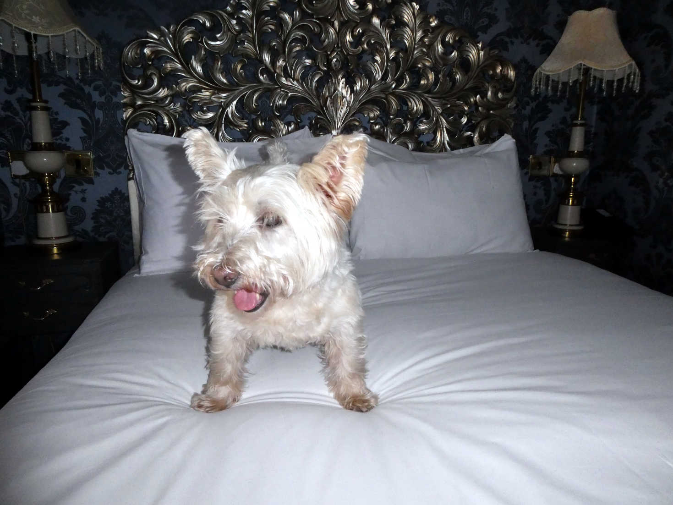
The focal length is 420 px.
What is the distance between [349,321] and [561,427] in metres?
0.62

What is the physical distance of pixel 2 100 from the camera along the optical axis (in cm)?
256

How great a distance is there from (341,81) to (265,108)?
0.53 meters

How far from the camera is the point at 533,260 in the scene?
2172 mm

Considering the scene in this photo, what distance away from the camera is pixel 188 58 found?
265cm

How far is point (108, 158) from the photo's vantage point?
2736 mm

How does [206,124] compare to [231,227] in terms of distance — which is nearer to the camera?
[231,227]

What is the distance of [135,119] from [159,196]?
78cm

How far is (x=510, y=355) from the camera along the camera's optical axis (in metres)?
1.24

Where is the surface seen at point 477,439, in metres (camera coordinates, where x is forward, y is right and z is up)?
(0.89, 0.30, -0.40)

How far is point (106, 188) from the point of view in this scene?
2793mm

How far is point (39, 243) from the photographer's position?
7.97ft

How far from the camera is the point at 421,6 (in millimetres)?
2916

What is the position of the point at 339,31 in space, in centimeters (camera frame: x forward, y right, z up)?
(268, 2, 142)

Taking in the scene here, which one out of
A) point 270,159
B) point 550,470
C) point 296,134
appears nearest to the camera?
point 550,470

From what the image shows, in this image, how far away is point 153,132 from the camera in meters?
2.62

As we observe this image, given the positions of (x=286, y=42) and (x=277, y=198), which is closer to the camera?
(x=277, y=198)

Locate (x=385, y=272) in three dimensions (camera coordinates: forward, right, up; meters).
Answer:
(2.04, 0.24, -0.10)

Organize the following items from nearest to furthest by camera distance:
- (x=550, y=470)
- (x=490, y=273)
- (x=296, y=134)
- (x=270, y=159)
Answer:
(x=550, y=470), (x=270, y=159), (x=490, y=273), (x=296, y=134)

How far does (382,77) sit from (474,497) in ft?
8.53

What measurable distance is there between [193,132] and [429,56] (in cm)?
216

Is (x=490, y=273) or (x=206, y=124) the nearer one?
(x=490, y=273)

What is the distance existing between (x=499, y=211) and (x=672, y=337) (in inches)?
45.0
